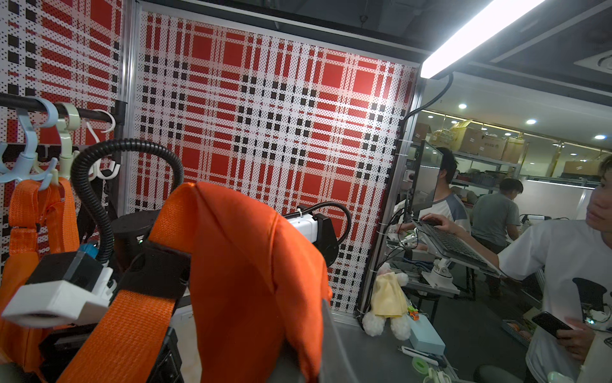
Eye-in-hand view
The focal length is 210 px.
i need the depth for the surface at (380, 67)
Roughly 75.3 cm.
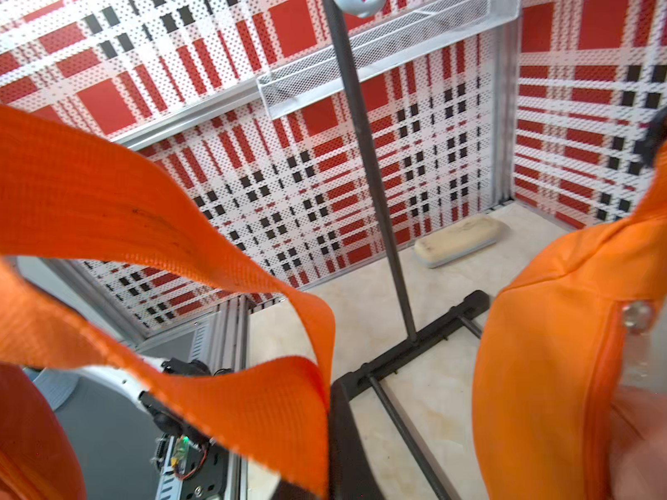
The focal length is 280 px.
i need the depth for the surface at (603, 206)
Roughly 55.8 cm.
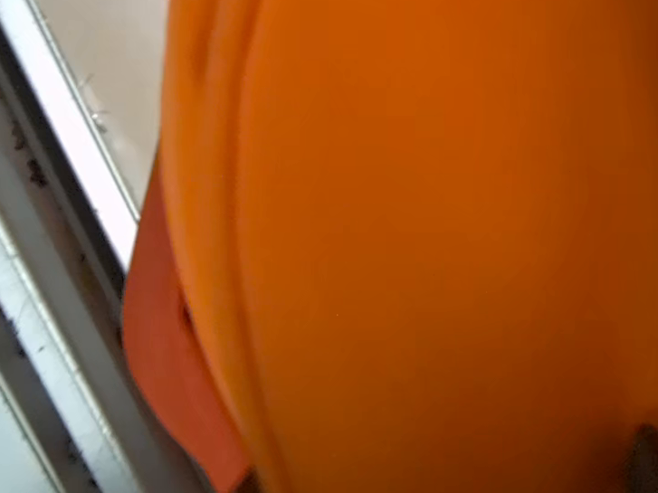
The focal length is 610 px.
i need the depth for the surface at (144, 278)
Roughly 14.3 cm.
